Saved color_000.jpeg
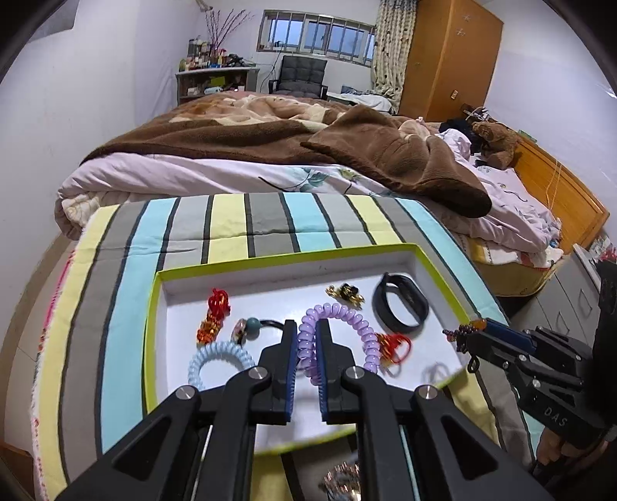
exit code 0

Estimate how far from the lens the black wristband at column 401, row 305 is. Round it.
24 cm.
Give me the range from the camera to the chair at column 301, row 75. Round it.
179 cm.
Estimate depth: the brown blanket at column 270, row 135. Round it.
60 cm.
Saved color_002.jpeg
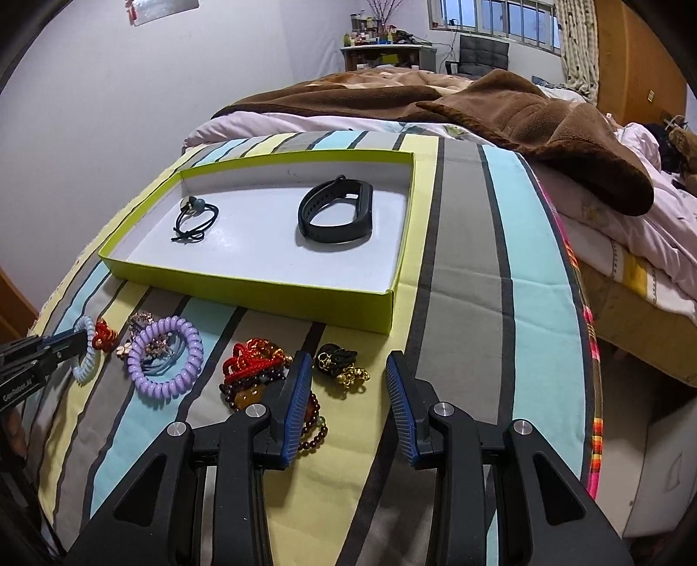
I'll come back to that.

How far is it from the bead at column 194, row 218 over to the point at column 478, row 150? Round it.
34 cm.
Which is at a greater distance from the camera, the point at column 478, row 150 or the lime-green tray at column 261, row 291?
The point at column 478, row 150.
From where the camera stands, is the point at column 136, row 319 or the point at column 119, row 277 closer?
The point at column 136, row 319.
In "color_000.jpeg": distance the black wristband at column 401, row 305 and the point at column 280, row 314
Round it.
13 cm.
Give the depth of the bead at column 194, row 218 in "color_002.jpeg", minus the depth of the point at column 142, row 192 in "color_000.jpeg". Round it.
-18 cm.
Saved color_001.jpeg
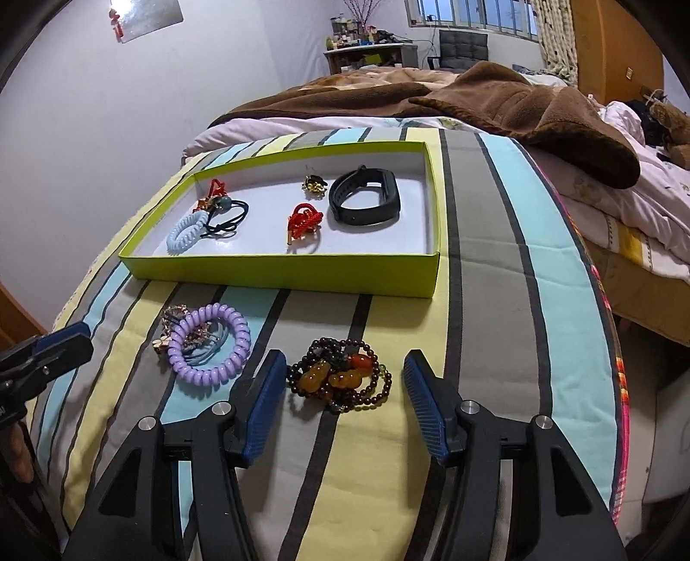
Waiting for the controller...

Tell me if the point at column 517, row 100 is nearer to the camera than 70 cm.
Yes.
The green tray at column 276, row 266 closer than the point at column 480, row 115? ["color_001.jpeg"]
Yes.
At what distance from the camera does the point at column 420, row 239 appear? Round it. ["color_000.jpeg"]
33 cm.
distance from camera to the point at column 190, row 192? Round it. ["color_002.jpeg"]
28 cm.
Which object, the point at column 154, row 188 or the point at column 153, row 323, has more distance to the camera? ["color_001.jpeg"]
The point at column 154, row 188.
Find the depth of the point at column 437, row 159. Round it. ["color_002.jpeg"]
26 cm.
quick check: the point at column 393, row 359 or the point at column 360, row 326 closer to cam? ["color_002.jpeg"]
The point at column 393, row 359.
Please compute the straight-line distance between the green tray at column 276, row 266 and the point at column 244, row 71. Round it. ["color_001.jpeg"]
182 cm.
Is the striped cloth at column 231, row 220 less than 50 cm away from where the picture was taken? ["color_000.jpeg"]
Yes.
